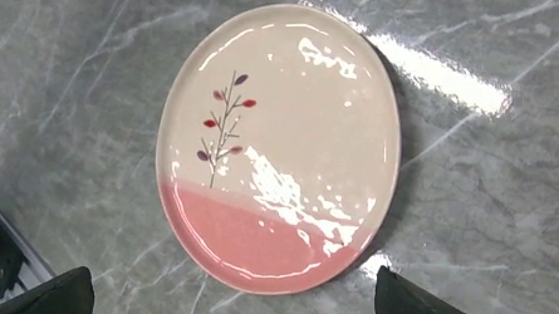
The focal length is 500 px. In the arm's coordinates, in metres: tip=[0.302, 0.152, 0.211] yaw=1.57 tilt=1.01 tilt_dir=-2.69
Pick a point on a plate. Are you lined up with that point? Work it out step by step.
Plate: at (279, 153)
Where the gripper would land if lowered straight down: (423, 246)
Error right in the picture ~ -0.099 m
Error up in the picture ~ 0.065 m
Picture right, in the arm's axes = (cos(yaw), sin(yaw)) = (cos(1.57), sin(1.57)) = (0.001, 1.000)
Picture up, in the arm's axes = (-sin(yaw), cos(yaw)) = (-1.000, 0.001)
Move = error right * picture right + error up * picture up = -0.099 * (0.001, 1.000) + 0.065 * (-1.000, 0.001) = (-0.065, -0.099) m
Goal = tip + move = (0.302, 0.152) + (-0.065, -0.099) = (0.237, 0.053) m
Distance to move = sqrt((-0.065)**2 + (-0.099)**2) = 0.118 m
Lined up (within 0.02 m)? 0.118 >= 0.02, so no
